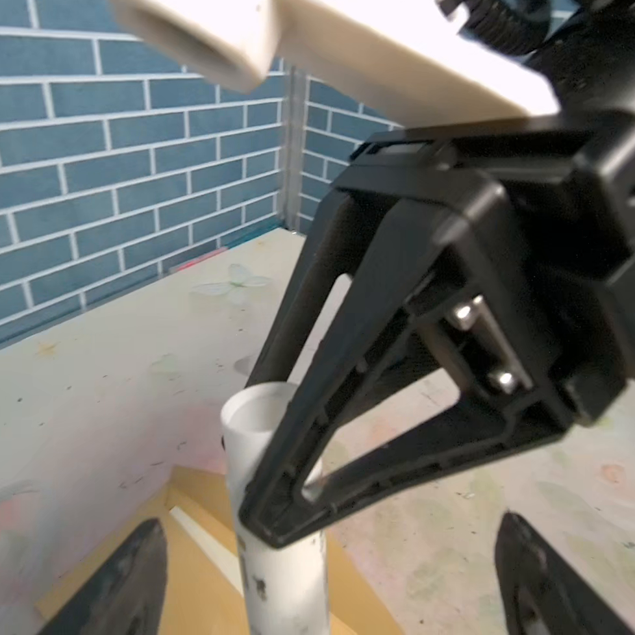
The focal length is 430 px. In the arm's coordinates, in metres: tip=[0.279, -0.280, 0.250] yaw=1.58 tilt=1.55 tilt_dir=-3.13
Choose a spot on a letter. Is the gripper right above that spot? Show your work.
Letter: pixel (284, 577)
Spot straight below the gripper: below the picture
Gap right in the picture ~ -0.007 m
Gap up in the picture ~ 0.008 m
Picture right, in the arm's axes = (cos(yaw), sin(yaw)) = (cos(1.58), sin(1.58)) = (-0.009, 1.000)
Picture up, in the arm's axes = (-sin(yaw), cos(yaw)) = (-1.000, -0.009)
Move = gap right * picture right + gap up * picture up = -0.007 * (-0.009, 1.000) + 0.008 * (-1.000, -0.009) = (-0.008, -0.007) m
Target = tip + move = (0.279, -0.280) + (-0.008, -0.007) = (0.271, -0.287) m
Distance to move = sqrt((-0.008)**2 + (-0.007)**2) = 0.011 m
Lined up (within 0.02 m)? 0.011 < 0.02, so yes
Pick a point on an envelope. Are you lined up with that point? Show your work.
Envelope: pixel (193, 530)
Spot straight below the gripper: below the picture
Gap right in the picture ~ -0.073 m
Gap up in the picture ~ 0.159 m
Picture right, in the arm's axes = (cos(yaw), sin(yaw)) = (cos(1.58), sin(1.58)) = (-0.009, 1.000)
Picture up, in the arm's axes = (-sin(yaw), cos(yaw)) = (-1.000, -0.009)
Move = gap right * picture right + gap up * picture up = -0.073 * (-0.009, 1.000) + 0.159 * (-1.000, -0.009) = (-0.158, -0.074) m
Target = tip + move = (0.279, -0.280) + (-0.158, -0.074) = (0.121, -0.354) m
Distance to move = sqrt((-0.158)**2 + (-0.074)**2) = 0.174 m
Lined up (within 0.02 m)? 0.174 >= 0.02, so no
